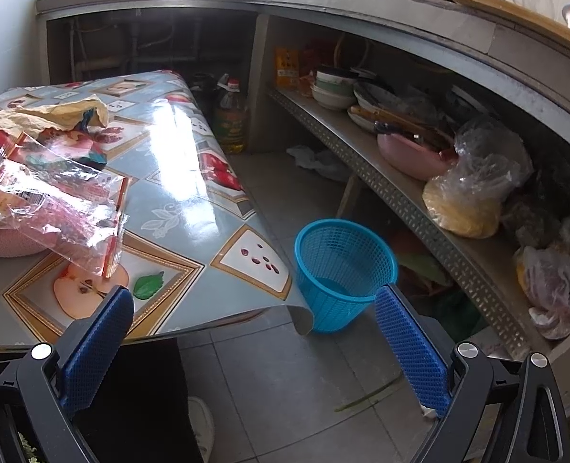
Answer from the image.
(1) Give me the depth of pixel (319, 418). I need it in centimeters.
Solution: approximately 56.3 cm
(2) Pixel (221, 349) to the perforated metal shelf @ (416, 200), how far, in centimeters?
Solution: approximately 56.2 cm
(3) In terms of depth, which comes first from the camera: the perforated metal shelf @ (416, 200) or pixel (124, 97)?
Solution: pixel (124, 97)
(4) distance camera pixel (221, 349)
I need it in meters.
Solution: approximately 0.650 m
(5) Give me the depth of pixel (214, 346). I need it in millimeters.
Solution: approximately 650 mm
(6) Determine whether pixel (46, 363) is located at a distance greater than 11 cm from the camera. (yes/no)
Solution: no
